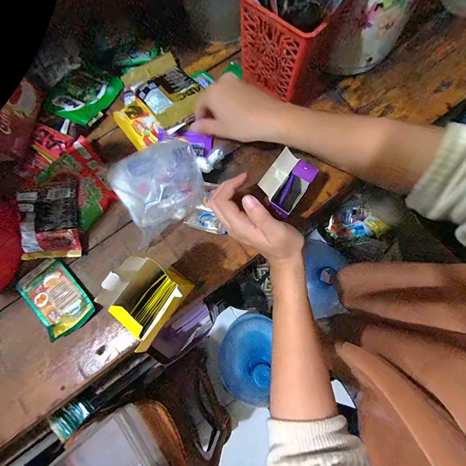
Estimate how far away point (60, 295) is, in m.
0.315
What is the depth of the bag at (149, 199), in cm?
32.2
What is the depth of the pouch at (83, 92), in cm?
38.7
